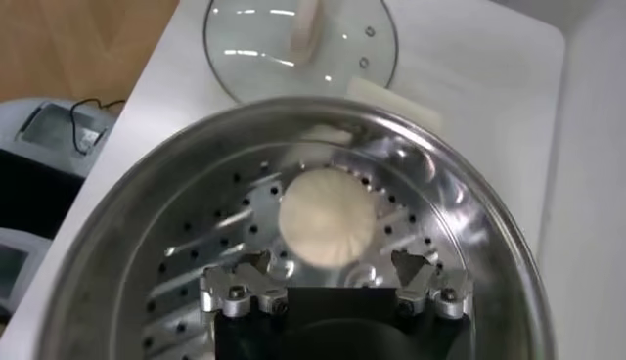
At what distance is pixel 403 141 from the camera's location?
0.23m

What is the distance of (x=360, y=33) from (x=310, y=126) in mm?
295

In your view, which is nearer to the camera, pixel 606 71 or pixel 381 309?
pixel 381 309

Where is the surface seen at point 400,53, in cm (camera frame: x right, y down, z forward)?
(12.7, -19.4, 48.5)

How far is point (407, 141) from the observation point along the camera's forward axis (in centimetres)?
22.9

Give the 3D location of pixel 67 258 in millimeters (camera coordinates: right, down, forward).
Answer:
(-138, 43, 175)

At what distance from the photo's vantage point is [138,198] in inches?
7.93

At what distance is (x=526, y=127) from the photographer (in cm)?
48.8

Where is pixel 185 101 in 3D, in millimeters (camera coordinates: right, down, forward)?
(-177, -108, 430)

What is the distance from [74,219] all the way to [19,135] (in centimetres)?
72.1

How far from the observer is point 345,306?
0.498 ft

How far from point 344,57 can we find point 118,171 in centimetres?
33.9

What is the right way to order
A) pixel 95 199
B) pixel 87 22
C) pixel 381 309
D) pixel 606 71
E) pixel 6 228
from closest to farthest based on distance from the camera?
pixel 381 309, pixel 95 199, pixel 606 71, pixel 6 228, pixel 87 22

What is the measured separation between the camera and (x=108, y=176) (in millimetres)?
398

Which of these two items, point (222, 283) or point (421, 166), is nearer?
point (222, 283)

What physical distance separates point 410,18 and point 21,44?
1.40 meters

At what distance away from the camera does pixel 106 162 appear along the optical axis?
1.317 ft

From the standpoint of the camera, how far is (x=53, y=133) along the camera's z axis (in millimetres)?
934

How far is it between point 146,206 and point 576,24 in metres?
0.69

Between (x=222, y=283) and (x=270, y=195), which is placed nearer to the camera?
(x=222, y=283)

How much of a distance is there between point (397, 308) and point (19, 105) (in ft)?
3.87

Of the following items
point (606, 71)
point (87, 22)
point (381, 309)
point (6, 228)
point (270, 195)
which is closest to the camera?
point (381, 309)

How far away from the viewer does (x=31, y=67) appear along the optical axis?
1141 millimetres
